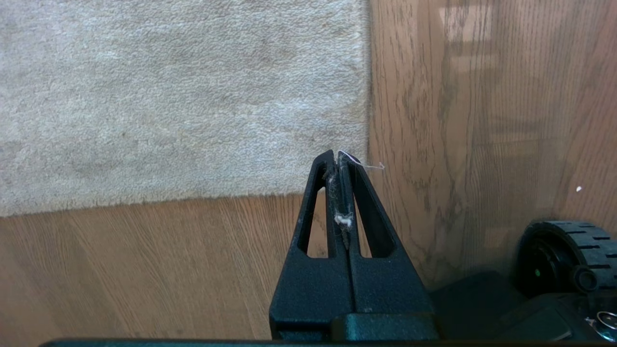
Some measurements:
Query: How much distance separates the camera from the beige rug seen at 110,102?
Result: 42.5 centimetres
